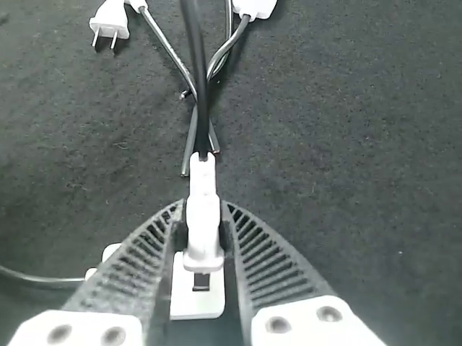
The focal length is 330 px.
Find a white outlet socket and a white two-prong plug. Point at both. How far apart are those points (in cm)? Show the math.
White outlet socket: at (192, 303), depth ≈ 13.1 cm
White two-prong plug: at (202, 234), depth ≈ 12.0 cm
Difference in the image plane ≈ 3.0 cm
Depth difference = 13.1 - 12.0 = 1.1 cm
Straight-line distance = sqrt(difference in the image plane^2 + depth difference^2) = sqrt(3.0^2 + 1.1^2) = 3.2 cm
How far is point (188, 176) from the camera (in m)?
0.17
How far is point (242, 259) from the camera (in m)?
0.10
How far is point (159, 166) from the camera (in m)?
0.18
